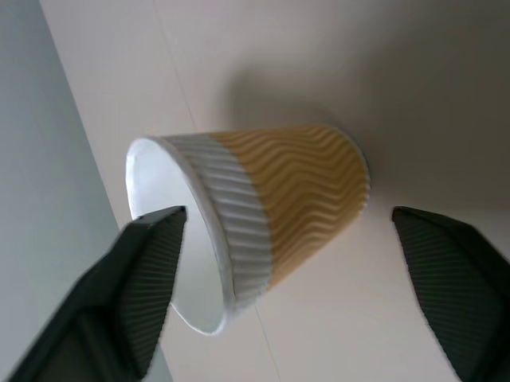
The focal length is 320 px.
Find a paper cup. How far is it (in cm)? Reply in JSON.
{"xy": [268, 194], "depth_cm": 10.2}
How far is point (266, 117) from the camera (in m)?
0.186
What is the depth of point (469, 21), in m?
0.102
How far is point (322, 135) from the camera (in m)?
0.135
